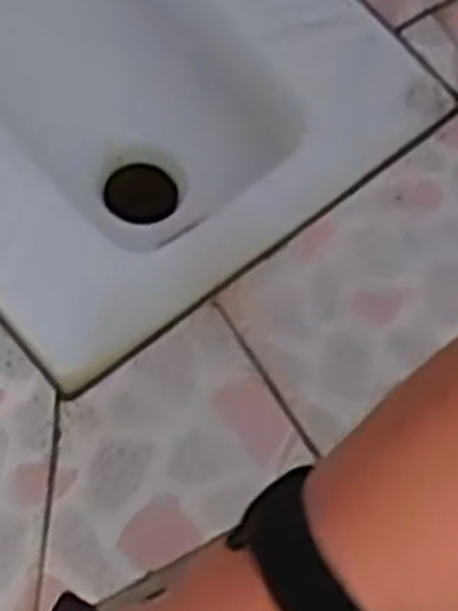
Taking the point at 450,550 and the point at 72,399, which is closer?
the point at 450,550

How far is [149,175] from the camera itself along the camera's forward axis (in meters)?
1.05

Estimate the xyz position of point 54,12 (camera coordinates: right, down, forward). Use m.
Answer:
(-0.160, -0.266, 1.045)

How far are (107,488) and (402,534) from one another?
1.613ft

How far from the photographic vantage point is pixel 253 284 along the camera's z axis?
2.877 ft

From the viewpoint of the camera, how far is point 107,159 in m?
1.06

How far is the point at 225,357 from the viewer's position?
0.85m

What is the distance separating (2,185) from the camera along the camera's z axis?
2.883 feet

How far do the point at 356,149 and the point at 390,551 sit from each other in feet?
2.16

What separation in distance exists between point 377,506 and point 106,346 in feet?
1.88

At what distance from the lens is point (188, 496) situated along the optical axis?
0.80 metres

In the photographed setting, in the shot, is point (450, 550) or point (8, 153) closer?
point (450, 550)

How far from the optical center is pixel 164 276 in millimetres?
890

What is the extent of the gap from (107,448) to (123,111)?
0.38 m

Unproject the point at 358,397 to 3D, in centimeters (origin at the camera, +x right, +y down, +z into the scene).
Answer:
(9.5, 6.8, 84.0)

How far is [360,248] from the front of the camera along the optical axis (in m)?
0.90

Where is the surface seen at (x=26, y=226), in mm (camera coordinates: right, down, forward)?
(-156, -61, 869)

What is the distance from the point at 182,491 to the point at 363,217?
26.8cm

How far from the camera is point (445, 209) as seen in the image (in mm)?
922

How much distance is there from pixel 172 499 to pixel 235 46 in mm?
424
